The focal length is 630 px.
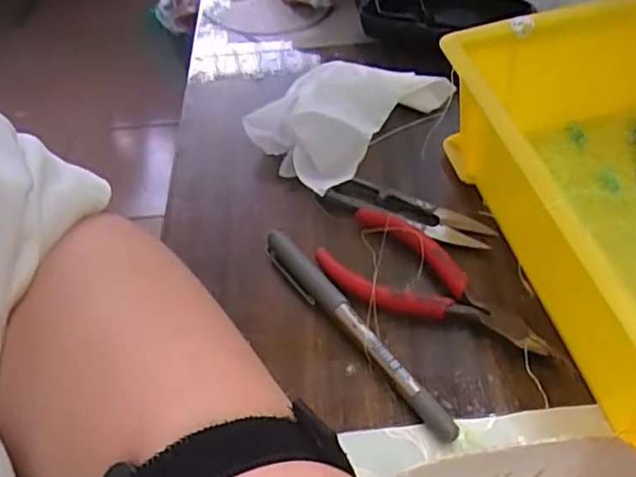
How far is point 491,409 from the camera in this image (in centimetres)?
26.8

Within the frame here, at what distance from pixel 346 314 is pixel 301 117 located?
0.396 feet

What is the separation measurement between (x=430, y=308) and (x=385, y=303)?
0.84 inches

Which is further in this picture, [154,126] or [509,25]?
[154,126]

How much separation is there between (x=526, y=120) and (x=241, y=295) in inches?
7.79

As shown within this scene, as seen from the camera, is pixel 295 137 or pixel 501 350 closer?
pixel 501 350

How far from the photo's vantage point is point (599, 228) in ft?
1.008

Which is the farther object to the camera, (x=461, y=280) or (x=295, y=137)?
(x=295, y=137)

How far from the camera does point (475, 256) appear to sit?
0.323 meters

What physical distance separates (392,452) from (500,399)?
52 mm

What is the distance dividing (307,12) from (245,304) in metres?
0.284

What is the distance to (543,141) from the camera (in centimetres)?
35.0

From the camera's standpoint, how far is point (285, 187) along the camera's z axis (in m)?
0.374

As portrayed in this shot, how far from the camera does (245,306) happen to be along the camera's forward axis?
0.314m

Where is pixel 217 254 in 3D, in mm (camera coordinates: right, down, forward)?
(-54, 8, 345)

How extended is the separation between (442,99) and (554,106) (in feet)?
0.237

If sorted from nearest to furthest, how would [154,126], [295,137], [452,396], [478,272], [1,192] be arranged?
[1,192] < [452,396] < [478,272] < [295,137] < [154,126]

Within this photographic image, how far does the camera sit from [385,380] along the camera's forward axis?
10.93 inches

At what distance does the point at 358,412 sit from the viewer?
27.4 cm

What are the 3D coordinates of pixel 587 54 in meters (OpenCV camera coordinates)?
(0.146, -0.100, 0.336)

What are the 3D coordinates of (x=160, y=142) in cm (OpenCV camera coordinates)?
(-39.8, -24.5, 164.2)

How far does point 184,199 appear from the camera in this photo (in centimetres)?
38.9

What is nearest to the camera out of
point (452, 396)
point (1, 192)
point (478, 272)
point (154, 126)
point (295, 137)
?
point (1, 192)
